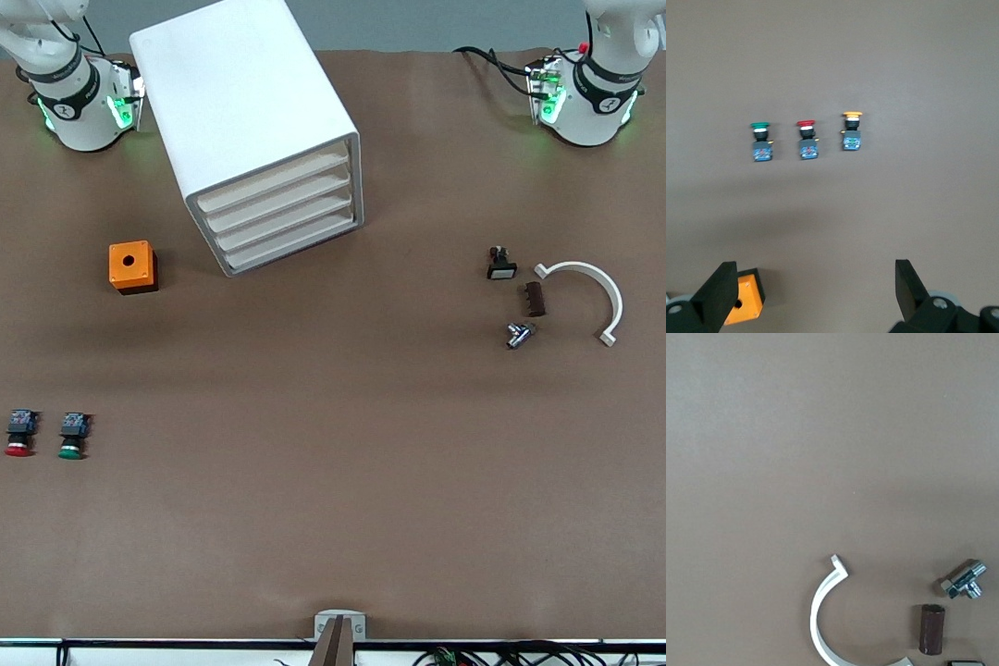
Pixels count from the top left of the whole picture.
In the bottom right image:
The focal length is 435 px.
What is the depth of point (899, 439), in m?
0.523
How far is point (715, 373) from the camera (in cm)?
51.2
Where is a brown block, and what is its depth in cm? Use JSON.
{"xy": [932, 628], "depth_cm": 55.4}
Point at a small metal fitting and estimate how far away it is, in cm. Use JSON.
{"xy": [963, 581], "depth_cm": 54.2}
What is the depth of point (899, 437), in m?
0.523
